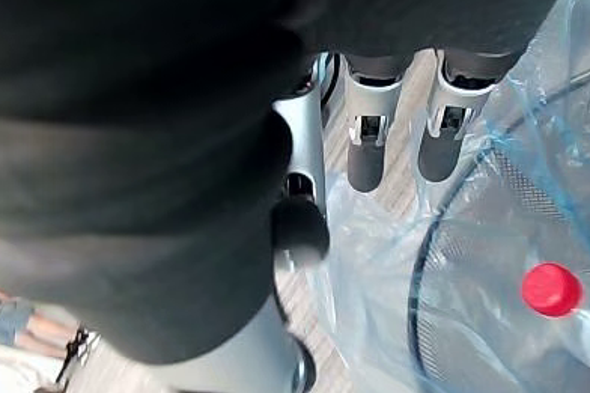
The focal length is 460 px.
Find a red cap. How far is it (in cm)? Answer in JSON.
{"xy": [550, 286], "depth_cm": 25.1}
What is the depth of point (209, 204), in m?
0.07
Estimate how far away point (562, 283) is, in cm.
24.6
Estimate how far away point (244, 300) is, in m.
0.08
